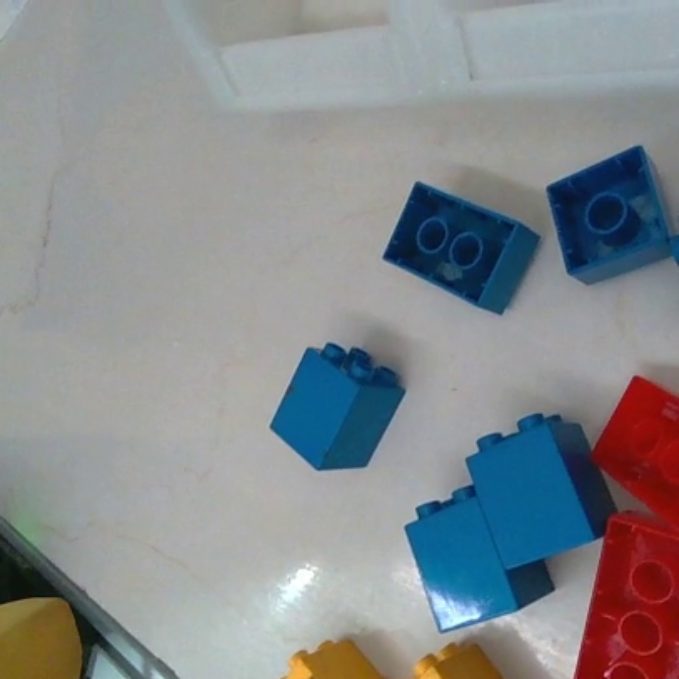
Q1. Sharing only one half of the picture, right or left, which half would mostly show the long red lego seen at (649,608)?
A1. right

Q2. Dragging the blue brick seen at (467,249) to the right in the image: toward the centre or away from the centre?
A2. away from the centre

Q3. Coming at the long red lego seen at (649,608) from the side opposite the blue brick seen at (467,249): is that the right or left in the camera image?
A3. right

